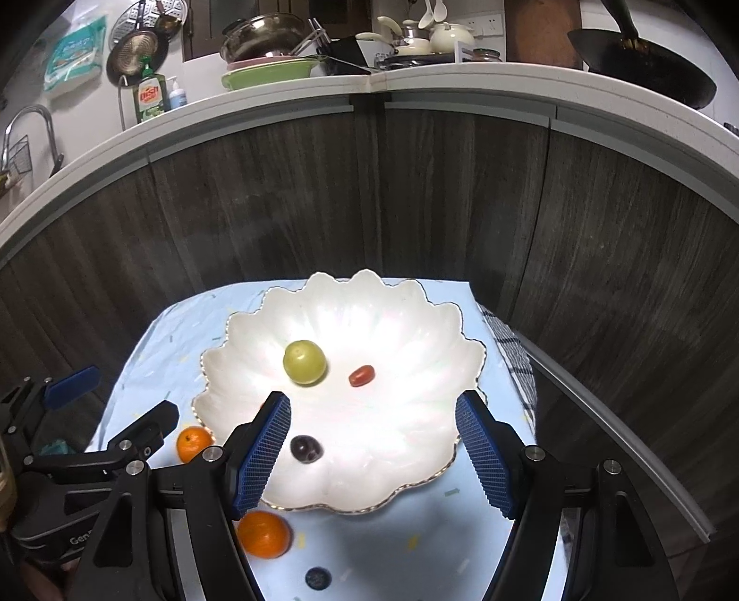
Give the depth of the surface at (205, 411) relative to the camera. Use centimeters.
22.6

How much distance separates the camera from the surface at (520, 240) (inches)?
13.9

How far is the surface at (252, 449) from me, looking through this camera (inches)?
3.0

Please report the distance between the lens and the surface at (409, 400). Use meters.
0.287

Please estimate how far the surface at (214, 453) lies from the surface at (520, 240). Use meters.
0.402

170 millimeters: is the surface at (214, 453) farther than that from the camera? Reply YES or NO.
NO

